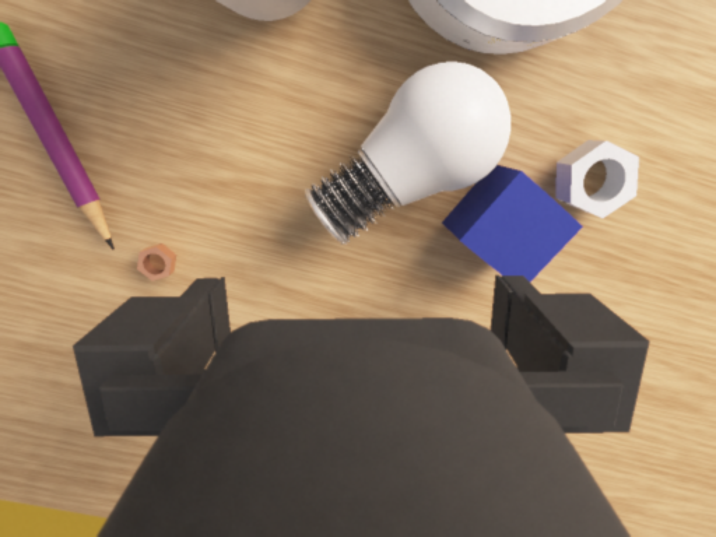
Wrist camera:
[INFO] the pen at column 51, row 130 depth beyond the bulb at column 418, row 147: 2.3 cm.
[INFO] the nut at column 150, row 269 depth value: 19.2 cm.
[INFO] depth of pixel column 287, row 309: 20.4 cm.
